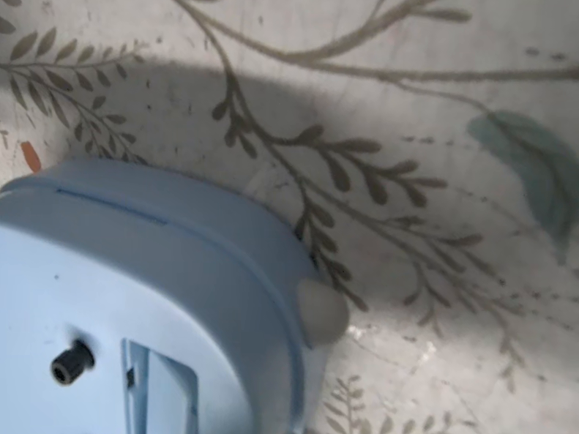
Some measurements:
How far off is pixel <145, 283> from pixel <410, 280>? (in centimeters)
About 5.6cm, straight-line.
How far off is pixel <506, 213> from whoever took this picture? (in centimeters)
9.8cm or so.
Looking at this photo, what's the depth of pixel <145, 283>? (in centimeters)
Maybe 8.3cm.
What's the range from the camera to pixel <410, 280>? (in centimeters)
It's 11.0cm away.
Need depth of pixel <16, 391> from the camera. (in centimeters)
Roughly 11.2cm.
